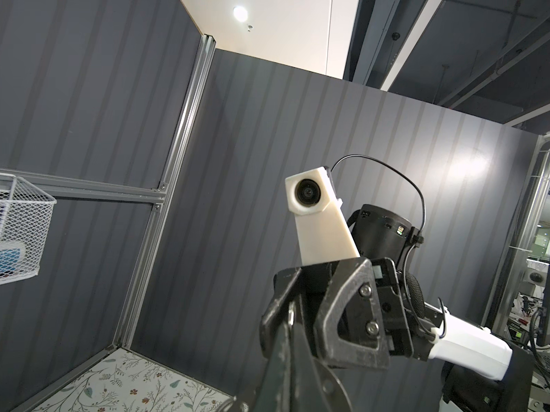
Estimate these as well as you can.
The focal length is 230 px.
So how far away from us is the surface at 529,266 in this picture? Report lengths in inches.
The surface at 529,266 sits about 22.4 inches away.
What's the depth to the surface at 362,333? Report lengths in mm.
Looks like 150 millimeters.
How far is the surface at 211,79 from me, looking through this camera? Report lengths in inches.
I'd estimate 29.4 inches.
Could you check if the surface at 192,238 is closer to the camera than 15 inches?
No
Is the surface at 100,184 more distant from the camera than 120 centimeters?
No
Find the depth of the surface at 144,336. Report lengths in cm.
Around 78.0 centimeters.
